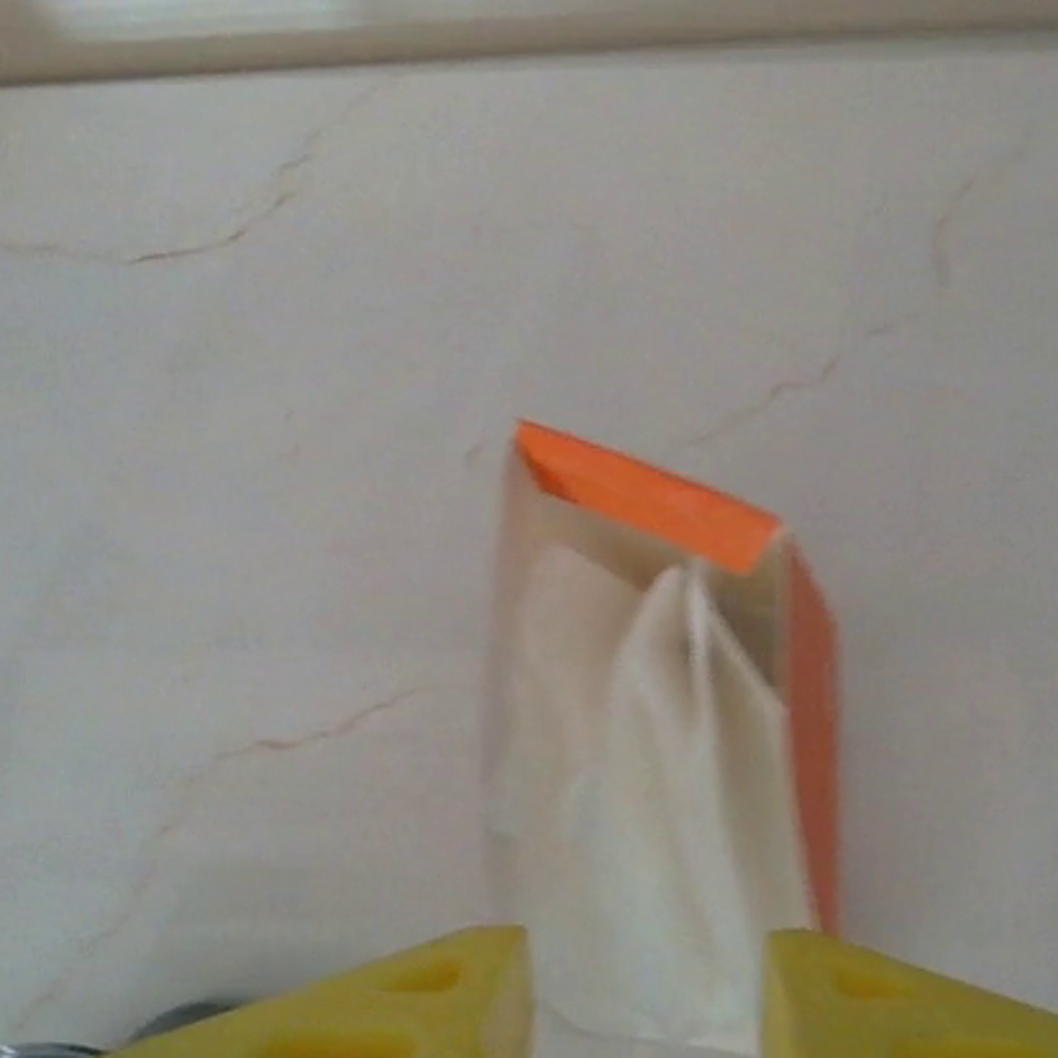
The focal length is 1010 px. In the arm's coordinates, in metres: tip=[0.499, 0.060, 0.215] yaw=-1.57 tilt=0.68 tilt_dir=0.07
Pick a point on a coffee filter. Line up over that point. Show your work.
Coffee filter: at (651, 769)
Spot straight below the gripper: (679, 878)
Offset right in the image: about -0.003 m
Offset up in the image: about 0.024 m
Image right, in the arm's axes = (cos(yaw), sin(yaw)) = (cos(-1.57), sin(-1.57)) = (0.001, -1.000)
Image up, in the arm's axes = (-sin(yaw), cos(yaw)) = (1.000, 0.001)
Move = offset right * image right + offset up * image up = -0.003 * (0.001, -1.000) + 0.024 * (1.000, 0.001) = (0.024, 0.003) m
New position = tip + move = (0.499, 0.060) + (0.024, 0.003) = (0.523, 0.063) m
Distance to move = sqrt(0.024^2 + 0.003^2) = 0.024 m
Lined up already (within 0.02 m)? 0.024 >= 0.02, so no
